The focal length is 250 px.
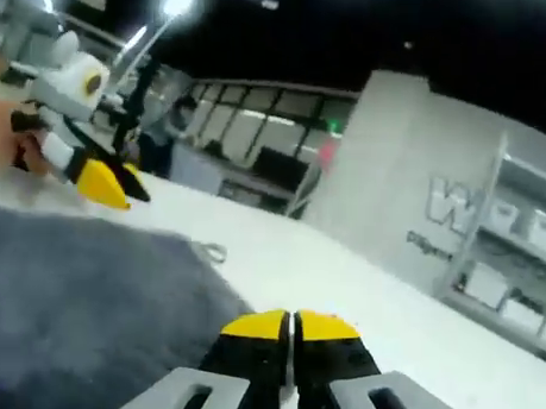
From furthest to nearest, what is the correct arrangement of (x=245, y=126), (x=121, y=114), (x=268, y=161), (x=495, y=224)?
(x=245, y=126)
(x=268, y=161)
(x=495, y=224)
(x=121, y=114)

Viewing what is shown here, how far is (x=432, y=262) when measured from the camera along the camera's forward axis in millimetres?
1985

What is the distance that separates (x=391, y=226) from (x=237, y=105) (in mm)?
3753

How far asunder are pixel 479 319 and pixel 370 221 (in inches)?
59.67

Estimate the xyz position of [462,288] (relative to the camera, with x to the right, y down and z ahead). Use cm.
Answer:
(153.1, 70.8, 155.1)

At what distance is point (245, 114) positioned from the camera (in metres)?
4.53

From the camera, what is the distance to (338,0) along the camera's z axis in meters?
1.83

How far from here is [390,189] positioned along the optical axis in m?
2.34

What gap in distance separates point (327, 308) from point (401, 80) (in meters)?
2.94

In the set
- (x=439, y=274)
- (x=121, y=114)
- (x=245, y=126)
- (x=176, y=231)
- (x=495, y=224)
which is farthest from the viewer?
(x=245, y=126)

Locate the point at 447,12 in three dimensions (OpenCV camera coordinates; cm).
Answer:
(145.2, -159.9, 124.7)

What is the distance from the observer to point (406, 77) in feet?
7.72

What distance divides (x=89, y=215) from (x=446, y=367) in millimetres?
522

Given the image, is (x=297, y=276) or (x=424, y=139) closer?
(x=297, y=276)

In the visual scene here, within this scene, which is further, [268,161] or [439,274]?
[268,161]

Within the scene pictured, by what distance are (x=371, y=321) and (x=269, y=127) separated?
4089 mm

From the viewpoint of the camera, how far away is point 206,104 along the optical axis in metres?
5.27

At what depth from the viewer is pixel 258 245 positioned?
1.589 feet

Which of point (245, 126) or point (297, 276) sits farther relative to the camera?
point (245, 126)

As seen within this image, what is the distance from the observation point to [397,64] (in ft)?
7.73

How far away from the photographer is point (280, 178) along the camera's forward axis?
126.98 inches

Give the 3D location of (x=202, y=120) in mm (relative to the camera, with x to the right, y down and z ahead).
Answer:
(-1565, -1840, 5213)

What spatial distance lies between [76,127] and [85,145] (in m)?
0.04
